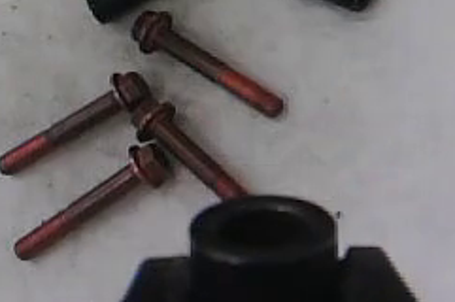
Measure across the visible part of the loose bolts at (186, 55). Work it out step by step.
Physical size ≈ 7.2 cm
Opposite edges: (139, 19), (269, 118)
Size in pixels = sqrt((269 - 139)^2 + (118 - 19)^2) = 163 px
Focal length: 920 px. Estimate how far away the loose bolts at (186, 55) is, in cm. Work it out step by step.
Depth = focal length * physical size / size in pixels = 920 * 7.2 / 163 = 40.6 cm
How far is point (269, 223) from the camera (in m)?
0.112
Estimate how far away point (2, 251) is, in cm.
38.9
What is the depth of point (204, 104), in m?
0.383
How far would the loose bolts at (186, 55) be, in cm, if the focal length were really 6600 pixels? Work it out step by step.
Depth = focal length * physical size / size in pixels = 6600 * 7.2 / 163 = 291.5 cm
